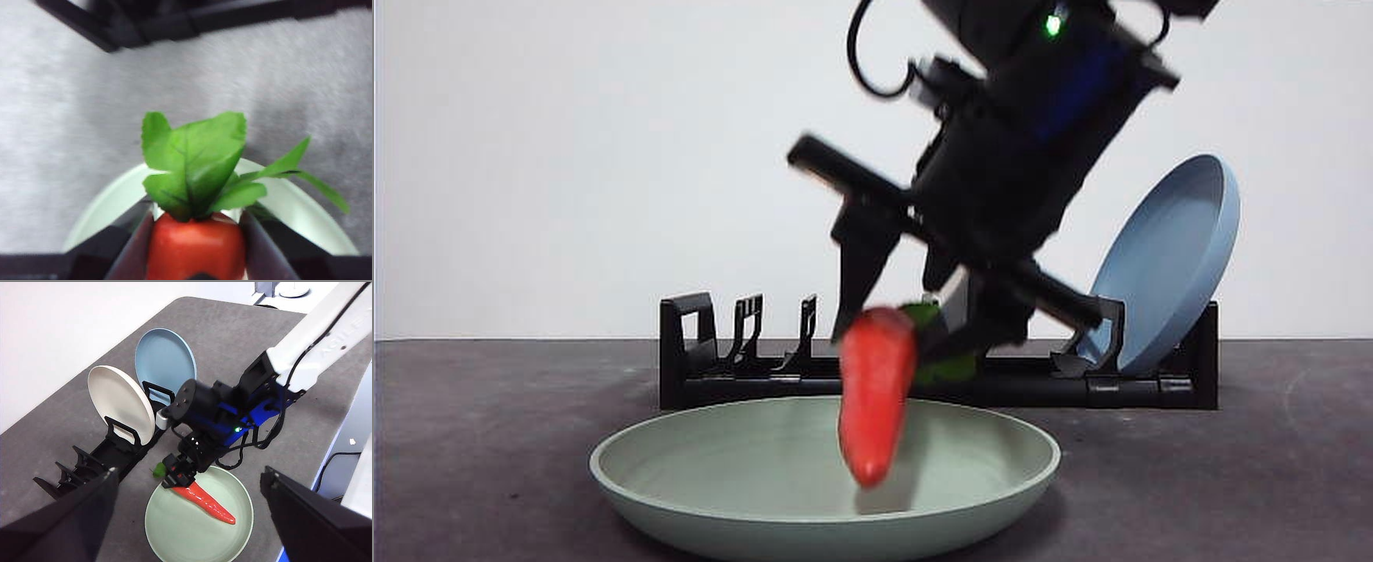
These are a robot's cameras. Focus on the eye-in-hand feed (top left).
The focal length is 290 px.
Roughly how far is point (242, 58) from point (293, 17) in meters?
0.042

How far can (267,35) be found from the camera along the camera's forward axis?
0.201 metres

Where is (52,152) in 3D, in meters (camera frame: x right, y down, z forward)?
(-0.127, 0.012, 0.282)

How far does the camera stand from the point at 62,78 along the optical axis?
0.305 metres

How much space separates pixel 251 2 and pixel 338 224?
144 mm

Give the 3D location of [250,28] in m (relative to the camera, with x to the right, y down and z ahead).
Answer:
(0.046, -0.080, 0.209)

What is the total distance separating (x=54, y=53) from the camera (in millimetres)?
324

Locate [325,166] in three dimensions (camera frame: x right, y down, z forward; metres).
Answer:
(0.078, 0.015, 0.161)

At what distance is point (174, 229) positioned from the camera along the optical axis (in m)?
0.092

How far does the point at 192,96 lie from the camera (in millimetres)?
218

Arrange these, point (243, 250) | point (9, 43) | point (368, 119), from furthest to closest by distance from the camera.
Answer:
point (9, 43) > point (368, 119) > point (243, 250)

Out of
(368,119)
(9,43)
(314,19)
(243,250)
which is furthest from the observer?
(9,43)

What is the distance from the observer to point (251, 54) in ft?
0.665

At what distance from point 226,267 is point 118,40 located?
22.5 cm

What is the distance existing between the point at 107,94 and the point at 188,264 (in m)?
0.213

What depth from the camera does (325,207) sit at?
15.5cm

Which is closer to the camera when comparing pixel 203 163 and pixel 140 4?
pixel 203 163

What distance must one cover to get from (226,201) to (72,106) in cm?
23.4

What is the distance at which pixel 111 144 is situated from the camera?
0.809 ft

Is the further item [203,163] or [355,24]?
[355,24]

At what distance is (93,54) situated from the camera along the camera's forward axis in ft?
0.951

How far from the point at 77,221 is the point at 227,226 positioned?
0.184m

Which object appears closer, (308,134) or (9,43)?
(308,134)
